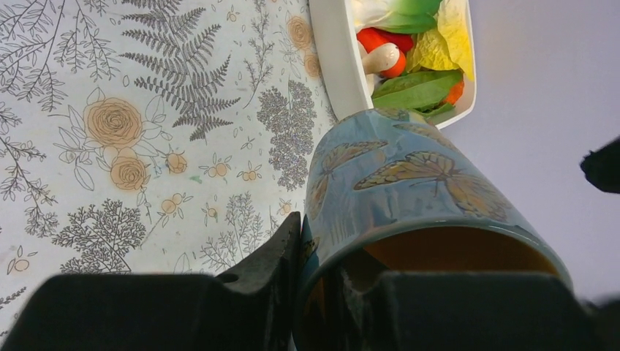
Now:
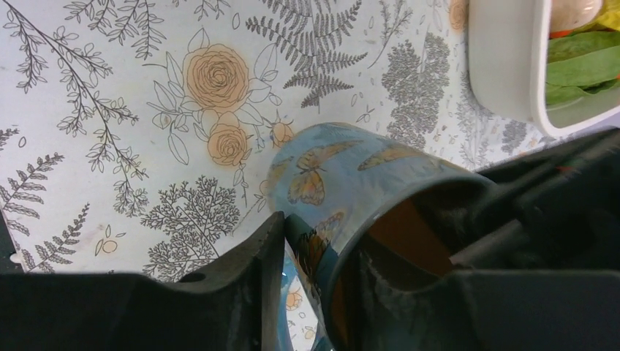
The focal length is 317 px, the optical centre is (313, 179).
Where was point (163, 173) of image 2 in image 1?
[71, 199]
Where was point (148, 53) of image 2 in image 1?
[53, 107]
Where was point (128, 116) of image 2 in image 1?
[36, 155]
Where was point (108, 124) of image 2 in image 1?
[19, 162]
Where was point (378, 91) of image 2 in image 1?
[255, 124]
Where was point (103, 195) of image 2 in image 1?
[14, 220]
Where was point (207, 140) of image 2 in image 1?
[109, 170]
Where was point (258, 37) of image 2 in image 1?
[146, 91]
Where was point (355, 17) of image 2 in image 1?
[225, 72]
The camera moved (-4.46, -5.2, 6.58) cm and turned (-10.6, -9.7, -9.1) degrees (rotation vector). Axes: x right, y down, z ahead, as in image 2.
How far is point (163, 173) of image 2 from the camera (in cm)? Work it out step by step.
In image 1: (71, 199)
Lens distortion: small
With the camera's turn undone = (71, 199) rotated by (10.6, 9.7, 9.1) degrees = (148, 110)
Disparity in y = 110 - 173 = -63 px
Pixels from centre = 110 - 179 = -69 px
Depth = (focal length · move down - pixels from centre · move ahead) / disparity = (317 · (-5.2) - (-69) · 6.58) / (-63) = (-1648.4 - (-454.02)) / (-63) = -1194.38 / (-63) = 19.0 cm
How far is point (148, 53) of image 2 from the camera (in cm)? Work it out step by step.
In image 1: (53, 107)
Lens distortion: small
With the camera's turn undone = (53, 107) rotated by (10.6, 9.7, 9.1) degrees = (136, 19)
Disparity in y = 19 - 53 = -34 px
Pixels from centre = 19 - 179 = -160 px
Depth = (focal length · move down - pixels from centre · move ahead) / disparity = (317 · (-5.2) - (-160) · 6.58) / (-34) = (-1648.4 - (-1052.8)) / (-34) = -595.6 / (-34) = 17.5 cm
